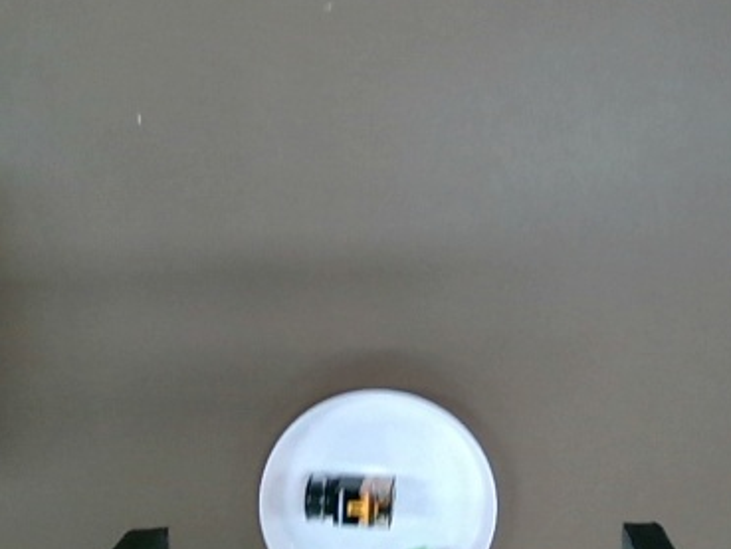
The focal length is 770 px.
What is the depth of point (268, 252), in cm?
59.5
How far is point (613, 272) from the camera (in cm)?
59.6
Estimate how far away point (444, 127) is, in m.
0.587
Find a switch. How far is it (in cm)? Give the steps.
Location: (347, 498)
Edge pixels: (304, 501), (393, 501)
Size in pixels = 393 - 304 = 89 px
Real size: about 7.0 cm
Distance = focal length * real size / size in pixels = 770 * 7.0 / 89 = 60.6 cm
